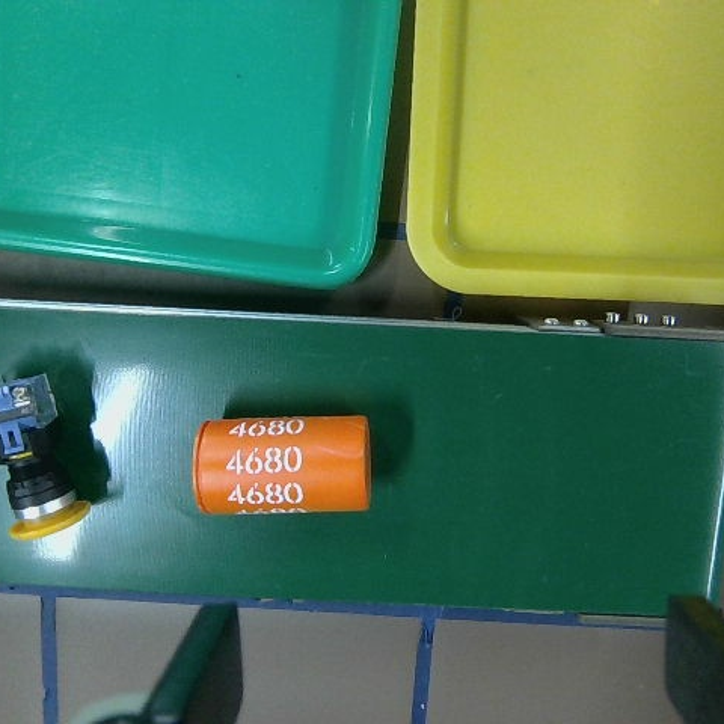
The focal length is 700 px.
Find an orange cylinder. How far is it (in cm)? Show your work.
Pixel: (254, 463)
Edge pixels: (193, 467), (368, 462)
Span in the image = sqrt((368 - 193)^2 + (467 - 462)^2) = 175 px
Real span: about 8.2 cm
Distance from the camera = focal length * real span / span in the image = 700 * 8.2 / 175 = 32.8 cm
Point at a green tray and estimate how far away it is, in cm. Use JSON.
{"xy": [204, 134], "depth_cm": 39.7}
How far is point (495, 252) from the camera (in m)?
0.407
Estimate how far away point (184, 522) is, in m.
0.368
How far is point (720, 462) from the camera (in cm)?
36.1
